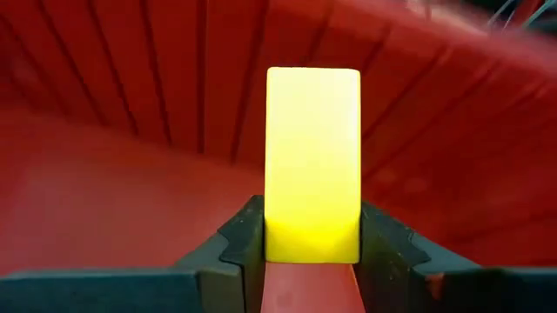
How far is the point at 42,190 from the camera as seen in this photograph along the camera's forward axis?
0.734ft

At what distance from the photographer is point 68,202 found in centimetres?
22.5

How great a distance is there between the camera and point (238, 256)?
0.203ft

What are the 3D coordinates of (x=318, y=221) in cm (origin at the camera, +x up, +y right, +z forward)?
(-2.0, 1.2, 8.8)

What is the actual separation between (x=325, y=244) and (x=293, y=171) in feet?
0.081

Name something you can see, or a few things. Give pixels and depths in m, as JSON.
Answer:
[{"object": "yellow block", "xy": [312, 163], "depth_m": 0.091}]

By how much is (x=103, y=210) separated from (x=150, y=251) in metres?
0.053

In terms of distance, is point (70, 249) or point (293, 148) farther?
point (70, 249)

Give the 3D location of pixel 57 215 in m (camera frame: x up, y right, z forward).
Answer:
(-0.044, -0.176, 0.219)

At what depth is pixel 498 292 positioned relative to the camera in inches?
1.52

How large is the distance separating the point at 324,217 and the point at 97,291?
0.065 metres

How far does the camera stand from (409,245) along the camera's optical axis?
66 mm

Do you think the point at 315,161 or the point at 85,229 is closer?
the point at 315,161

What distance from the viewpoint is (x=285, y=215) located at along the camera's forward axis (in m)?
0.089

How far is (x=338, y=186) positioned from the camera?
0.090m

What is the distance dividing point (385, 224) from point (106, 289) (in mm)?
67

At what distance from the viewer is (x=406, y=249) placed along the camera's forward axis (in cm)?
6.5

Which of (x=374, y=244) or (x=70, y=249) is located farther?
(x=70, y=249)
